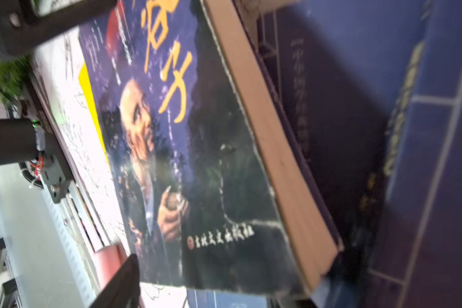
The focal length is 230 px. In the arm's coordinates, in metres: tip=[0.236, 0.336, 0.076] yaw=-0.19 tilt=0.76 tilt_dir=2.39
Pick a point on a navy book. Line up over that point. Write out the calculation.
Navy book: pixel (448, 292)
Where the gripper would land: (200, 265)
Offset right in the picture ≈ 0.074 m
Offset up in the picture ≈ 0.013 m, after correcting for the viewing angle (in raw pixels, the point is below the landing spot)
Picture right, in the arm's axes = (cos(yaw), sin(yaw)) = (cos(-0.19), sin(-0.19)) = (0.982, -0.189)
Picture up, in the arm's axes = (-sin(yaw), cos(yaw)) = (0.189, 0.982)
Move = offset right · picture right + offset up · picture up = 0.074 · (0.982, -0.189) + 0.013 · (0.189, 0.982) = (0.075, -0.001) m
Target = tip + move = (0.236, 0.336) + (0.075, -0.001) = (0.311, 0.335) m
Distance to move = √(0.075² + (-0.001)²) = 0.075 m
Lined up before moving (within 0.02 m)? 0.075 ≥ 0.02, so no
